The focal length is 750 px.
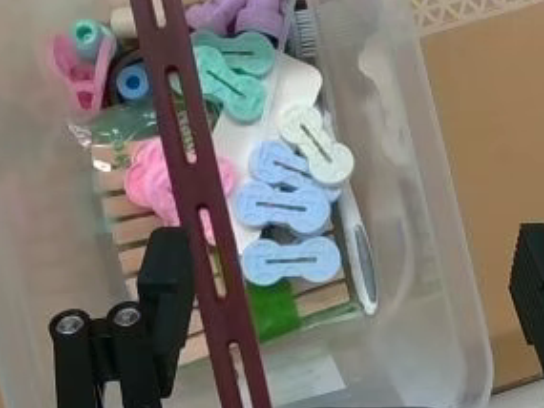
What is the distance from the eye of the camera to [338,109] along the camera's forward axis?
1.454 feet

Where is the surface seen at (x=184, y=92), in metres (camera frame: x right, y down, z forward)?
(-0.031, -0.040, 0.269)

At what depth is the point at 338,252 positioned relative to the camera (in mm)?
439

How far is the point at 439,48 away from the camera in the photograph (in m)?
0.452

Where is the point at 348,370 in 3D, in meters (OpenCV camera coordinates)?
(0.039, 0.085, 0.386)

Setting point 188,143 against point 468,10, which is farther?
point 468,10

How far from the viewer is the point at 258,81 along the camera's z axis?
1.346 ft

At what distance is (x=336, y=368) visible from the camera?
1.271 feet

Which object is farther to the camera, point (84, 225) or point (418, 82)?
point (84, 225)

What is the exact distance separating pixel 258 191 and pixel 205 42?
85 millimetres

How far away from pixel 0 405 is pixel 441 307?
286 mm

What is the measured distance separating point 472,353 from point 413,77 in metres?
0.113

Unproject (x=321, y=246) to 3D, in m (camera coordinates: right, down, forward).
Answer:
(0.027, 0.023, 0.405)

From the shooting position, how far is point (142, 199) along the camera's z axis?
39.4 cm

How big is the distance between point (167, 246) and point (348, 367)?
0.788 feet

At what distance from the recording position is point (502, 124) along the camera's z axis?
455 mm

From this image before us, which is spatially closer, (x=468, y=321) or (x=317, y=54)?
(x=468, y=321)

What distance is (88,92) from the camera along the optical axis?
424mm

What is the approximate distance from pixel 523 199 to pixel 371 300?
0.379ft

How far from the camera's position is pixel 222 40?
40.5cm

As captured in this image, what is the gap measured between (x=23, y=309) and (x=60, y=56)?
0.165m
